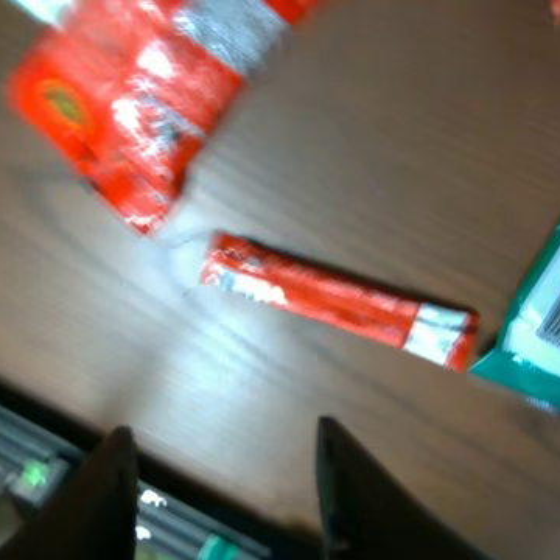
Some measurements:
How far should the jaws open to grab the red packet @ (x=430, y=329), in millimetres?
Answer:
29 mm
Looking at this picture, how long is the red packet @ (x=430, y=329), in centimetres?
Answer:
16.1 cm
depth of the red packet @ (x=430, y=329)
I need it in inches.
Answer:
11.2 in
